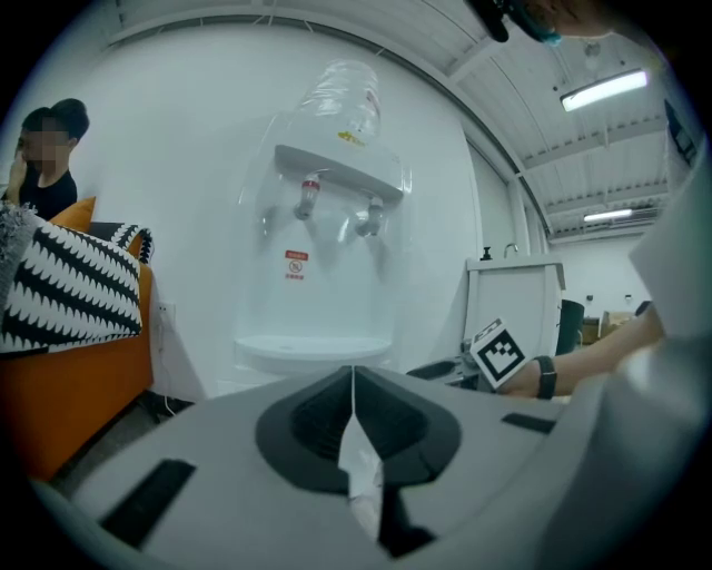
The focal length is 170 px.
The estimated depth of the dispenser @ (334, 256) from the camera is 275 mm.
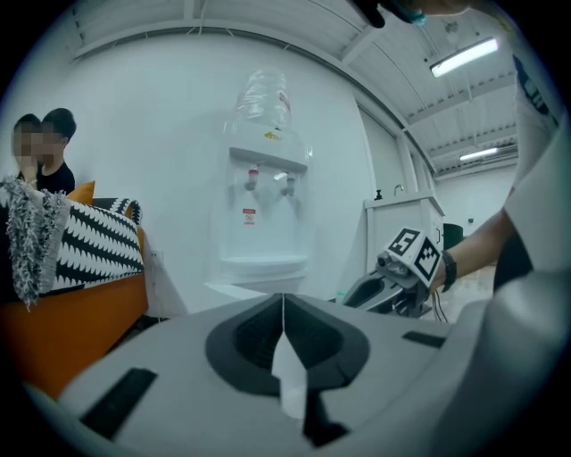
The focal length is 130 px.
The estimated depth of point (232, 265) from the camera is 295 mm.
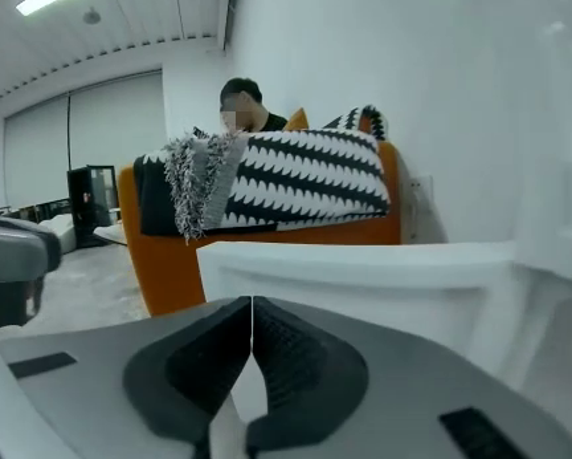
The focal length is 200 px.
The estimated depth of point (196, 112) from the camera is 2304 mm.
